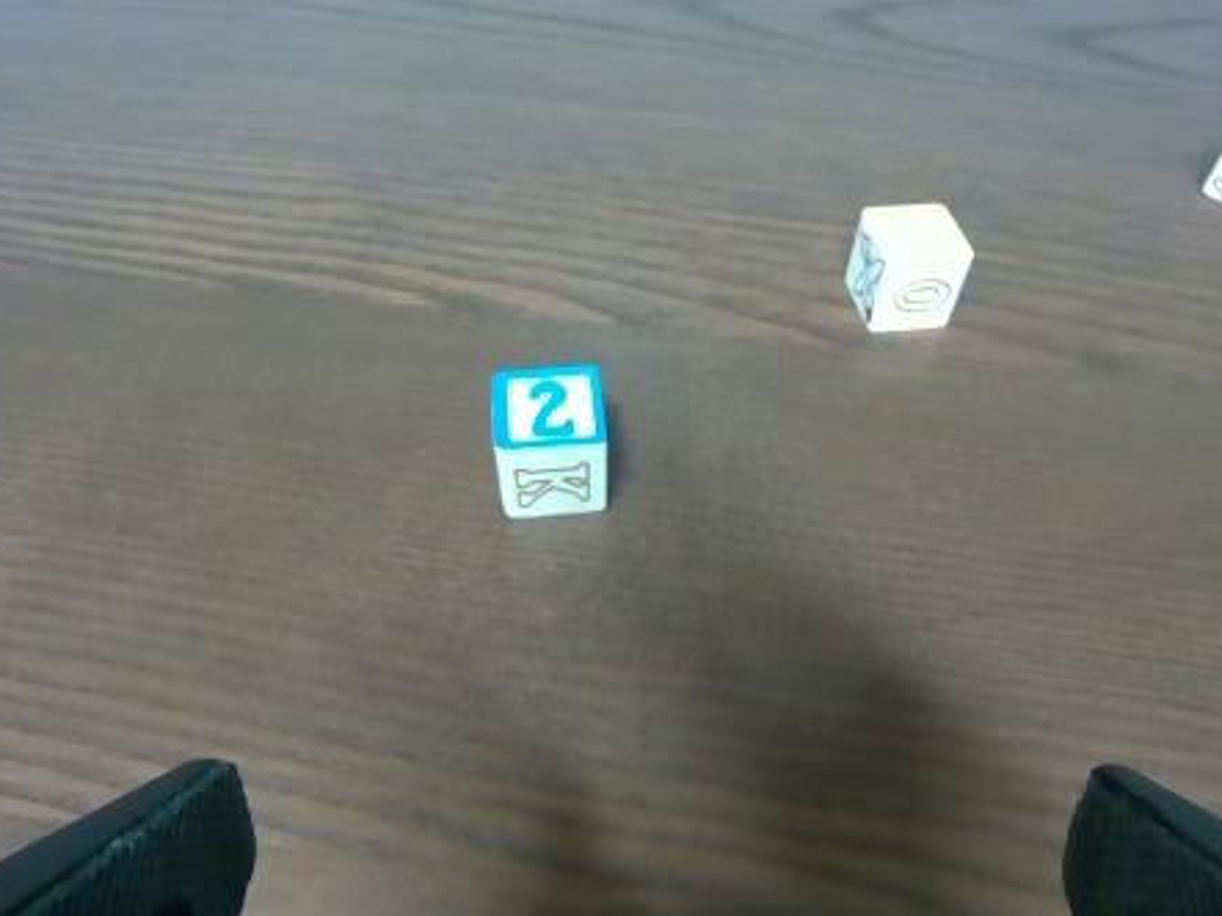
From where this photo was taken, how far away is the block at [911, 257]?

~29.0 centimetres

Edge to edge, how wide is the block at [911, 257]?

~4.0 centimetres

